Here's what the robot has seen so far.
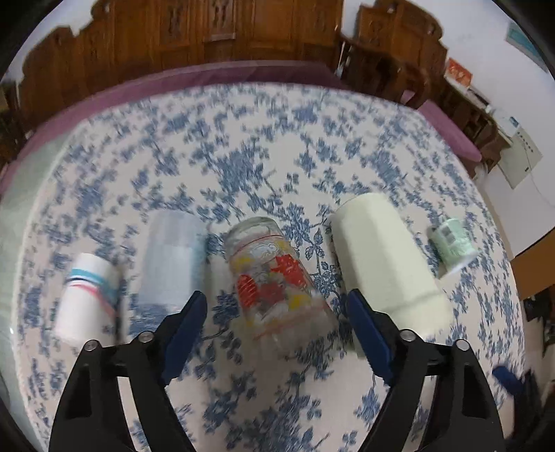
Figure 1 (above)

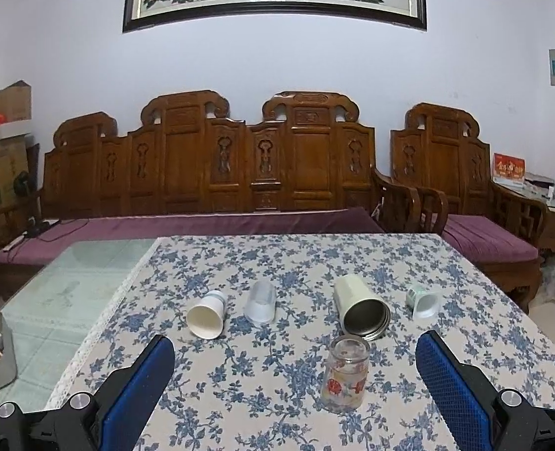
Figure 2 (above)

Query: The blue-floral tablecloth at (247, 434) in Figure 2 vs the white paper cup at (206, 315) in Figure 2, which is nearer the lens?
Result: the blue-floral tablecloth
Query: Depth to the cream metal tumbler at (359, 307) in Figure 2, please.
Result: 52.6 centimeters
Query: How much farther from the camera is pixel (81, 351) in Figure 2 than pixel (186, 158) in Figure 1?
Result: 19.4 centimeters
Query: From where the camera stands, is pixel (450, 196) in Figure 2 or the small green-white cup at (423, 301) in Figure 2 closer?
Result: the small green-white cup at (423, 301) in Figure 2
